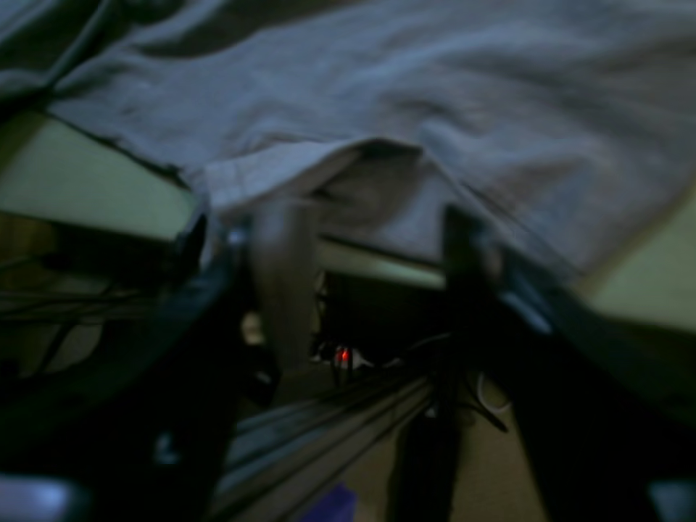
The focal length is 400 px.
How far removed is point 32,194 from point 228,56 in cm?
19.1

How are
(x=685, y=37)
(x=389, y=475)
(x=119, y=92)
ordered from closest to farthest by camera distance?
(x=685, y=37) < (x=119, y=92) < (x=389, y=475)

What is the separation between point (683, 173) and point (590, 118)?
45mm

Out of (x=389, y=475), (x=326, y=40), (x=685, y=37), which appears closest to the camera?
(x=685, y=37)

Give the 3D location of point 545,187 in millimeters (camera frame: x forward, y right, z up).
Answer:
(178, 92, 34)

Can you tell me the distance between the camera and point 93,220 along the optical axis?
29.1cm

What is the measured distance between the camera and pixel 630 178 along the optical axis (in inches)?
6.50

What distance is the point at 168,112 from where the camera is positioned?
10.96 inches

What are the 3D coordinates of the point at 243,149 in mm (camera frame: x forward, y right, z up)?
(246, -62, 67)

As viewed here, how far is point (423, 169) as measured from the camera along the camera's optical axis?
0.199m

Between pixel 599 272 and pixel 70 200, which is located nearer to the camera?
pixel 599 272

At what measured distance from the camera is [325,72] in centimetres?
23.6

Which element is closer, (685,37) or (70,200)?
(685,37)

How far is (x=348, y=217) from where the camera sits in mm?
210

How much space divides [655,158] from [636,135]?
0.013 meters

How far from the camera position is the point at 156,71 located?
0.951ft

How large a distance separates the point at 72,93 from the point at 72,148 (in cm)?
4.6

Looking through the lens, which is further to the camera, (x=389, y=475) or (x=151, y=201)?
(x=389, y=475)

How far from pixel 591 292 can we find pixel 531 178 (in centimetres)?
5.8

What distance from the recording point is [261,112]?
24.8cm

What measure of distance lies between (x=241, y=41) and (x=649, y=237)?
260 mm

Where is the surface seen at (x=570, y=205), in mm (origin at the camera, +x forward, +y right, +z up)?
(173, 102, 25)

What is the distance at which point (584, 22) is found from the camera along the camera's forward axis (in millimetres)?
183
